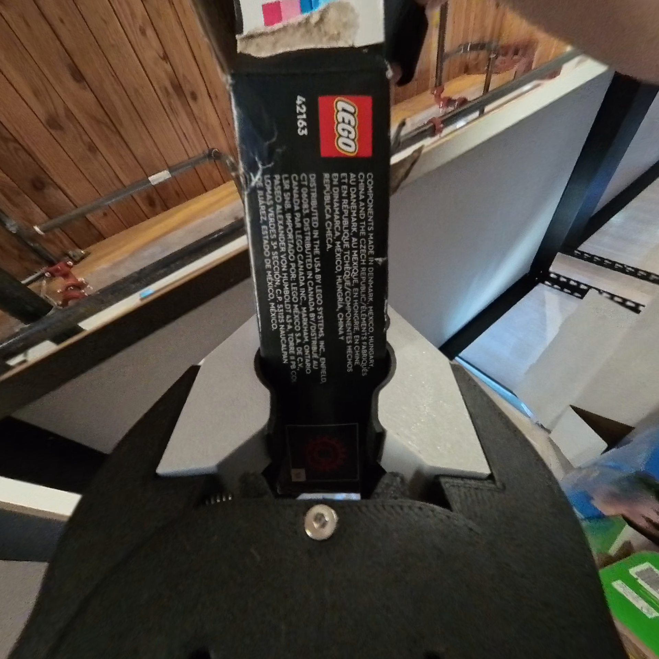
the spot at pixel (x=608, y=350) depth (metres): 0.51
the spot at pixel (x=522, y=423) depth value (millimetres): 682
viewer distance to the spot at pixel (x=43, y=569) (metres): 0.39
